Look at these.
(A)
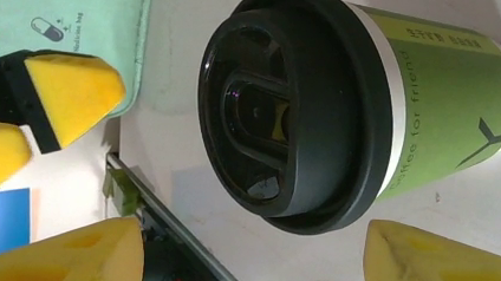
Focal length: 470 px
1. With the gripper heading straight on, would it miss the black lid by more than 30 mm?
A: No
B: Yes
A
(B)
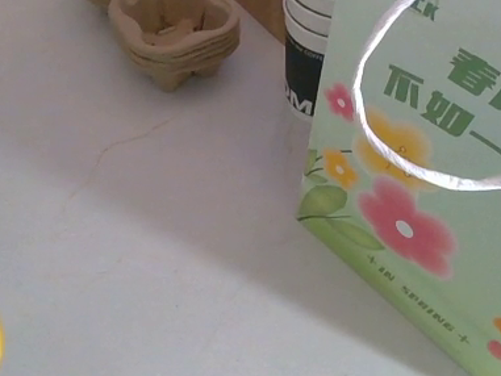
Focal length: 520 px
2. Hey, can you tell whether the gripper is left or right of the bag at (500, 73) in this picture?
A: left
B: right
A
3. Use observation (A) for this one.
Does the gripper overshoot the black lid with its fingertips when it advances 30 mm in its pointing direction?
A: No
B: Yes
A
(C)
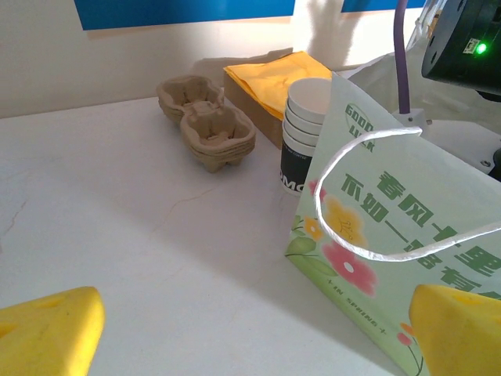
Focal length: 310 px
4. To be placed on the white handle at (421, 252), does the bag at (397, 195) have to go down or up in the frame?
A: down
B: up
A
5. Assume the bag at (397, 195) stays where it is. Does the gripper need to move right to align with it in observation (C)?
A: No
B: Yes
B
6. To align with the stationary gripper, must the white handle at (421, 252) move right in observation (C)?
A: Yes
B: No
B
